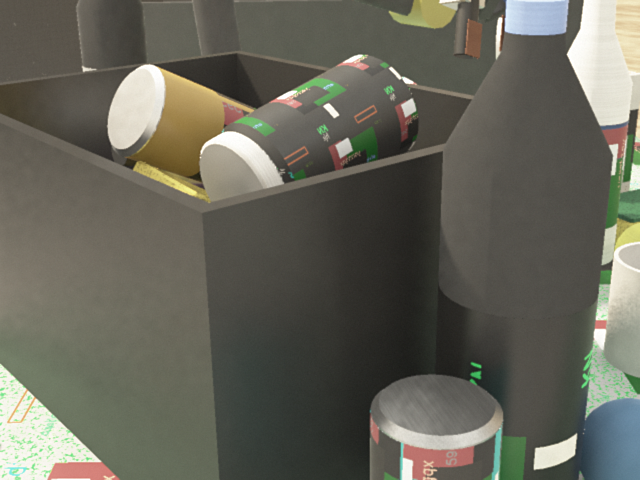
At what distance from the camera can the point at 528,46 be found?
43.7 cm

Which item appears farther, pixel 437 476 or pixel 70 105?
pixel 70 105

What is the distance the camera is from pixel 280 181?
539 mm

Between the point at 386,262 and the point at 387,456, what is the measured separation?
12.4cm

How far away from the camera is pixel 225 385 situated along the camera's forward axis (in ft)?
1.506

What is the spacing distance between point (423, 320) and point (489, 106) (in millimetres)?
158

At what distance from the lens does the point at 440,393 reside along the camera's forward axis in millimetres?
452

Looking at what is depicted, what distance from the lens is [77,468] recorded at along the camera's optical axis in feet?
1.976

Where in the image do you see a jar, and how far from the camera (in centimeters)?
[314, 130], 55.5 centimeters

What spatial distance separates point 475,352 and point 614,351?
292 millimetres

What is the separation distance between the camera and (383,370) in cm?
53.8

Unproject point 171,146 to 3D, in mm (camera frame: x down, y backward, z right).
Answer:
(-64, -602, -101)

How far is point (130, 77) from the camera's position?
61.8 centimetres

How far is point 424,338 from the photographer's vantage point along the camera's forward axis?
555 millimetres

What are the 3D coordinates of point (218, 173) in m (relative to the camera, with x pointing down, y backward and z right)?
(-0.042, -0.564, -0.065)

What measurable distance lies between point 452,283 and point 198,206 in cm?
14.4

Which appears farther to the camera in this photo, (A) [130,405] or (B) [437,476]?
(A) [130,405]

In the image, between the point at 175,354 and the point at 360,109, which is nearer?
the point at 175,354
